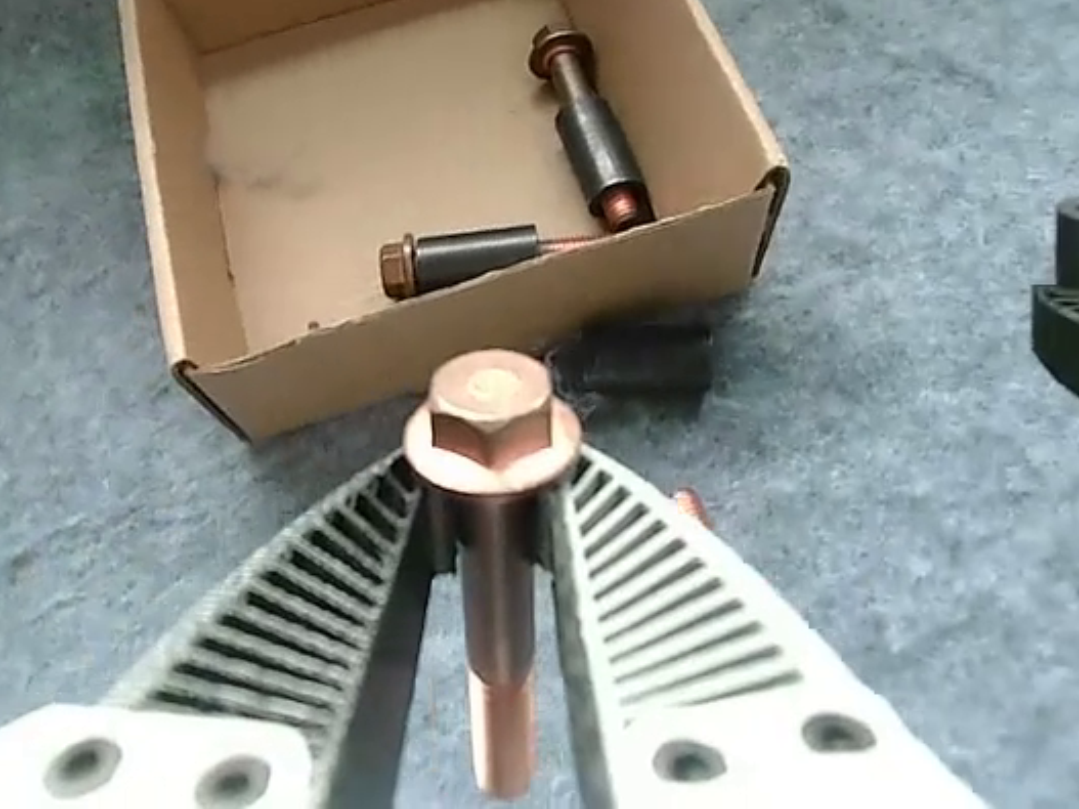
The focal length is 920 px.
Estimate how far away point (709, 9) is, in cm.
31.4
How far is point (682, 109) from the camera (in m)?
0.250
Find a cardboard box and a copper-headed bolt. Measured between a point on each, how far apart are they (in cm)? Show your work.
Cardboard box: at (334, 93), depth ≈ 30.9 cm
Copper-headed bolt: at (494, 439), depth ≈ 11.4 cm
Difference across the image ≈ 10.7 cm
Depth difference = 30.9 − 11.4 = 19.5 cm
Distance = √(difference across the image² + depth difference²) = √(10.7² + 19.5²) = 22.2 cm
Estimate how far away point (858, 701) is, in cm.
7.8
